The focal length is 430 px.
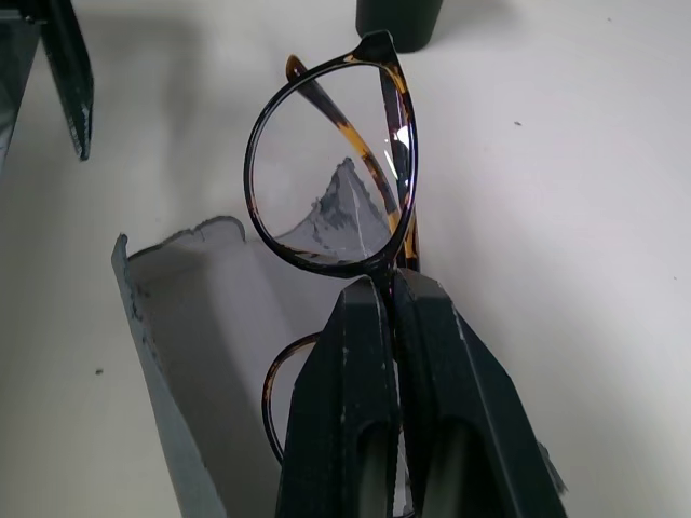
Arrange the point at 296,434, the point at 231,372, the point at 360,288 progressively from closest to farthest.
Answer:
the point at 296,434 → the point at 360,288 → the point at 231,372

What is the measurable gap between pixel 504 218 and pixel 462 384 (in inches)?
7.66

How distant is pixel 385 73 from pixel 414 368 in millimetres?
75

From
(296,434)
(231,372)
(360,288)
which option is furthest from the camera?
(231,372)

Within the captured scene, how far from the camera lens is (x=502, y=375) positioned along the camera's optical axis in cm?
6.6

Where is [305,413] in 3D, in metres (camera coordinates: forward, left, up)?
(0.062, 0.006, -0.022)

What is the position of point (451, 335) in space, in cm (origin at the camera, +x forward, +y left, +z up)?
(6.9, -1.8, -1.2)

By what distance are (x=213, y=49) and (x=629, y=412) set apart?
0.32 meters

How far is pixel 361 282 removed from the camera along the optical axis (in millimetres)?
89

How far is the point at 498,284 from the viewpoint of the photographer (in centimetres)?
21.4

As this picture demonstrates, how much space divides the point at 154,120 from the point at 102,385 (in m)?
0.16

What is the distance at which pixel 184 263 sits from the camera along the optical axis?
20.8cm

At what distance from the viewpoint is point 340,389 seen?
0.06 m

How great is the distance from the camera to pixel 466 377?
63 millimetres

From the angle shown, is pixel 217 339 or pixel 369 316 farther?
pixel 217 339

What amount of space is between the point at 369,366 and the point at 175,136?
0.23m

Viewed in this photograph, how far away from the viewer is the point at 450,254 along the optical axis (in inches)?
8.71

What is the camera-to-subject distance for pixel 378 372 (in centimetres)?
6.4

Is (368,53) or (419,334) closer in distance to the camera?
(419,334)

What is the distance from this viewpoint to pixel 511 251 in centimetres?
22.5

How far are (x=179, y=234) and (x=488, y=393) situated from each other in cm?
18.6

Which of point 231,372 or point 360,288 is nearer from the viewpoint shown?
point 360,288

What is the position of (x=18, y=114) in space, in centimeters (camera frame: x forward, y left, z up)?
(25.4, 19.6, 8.8)
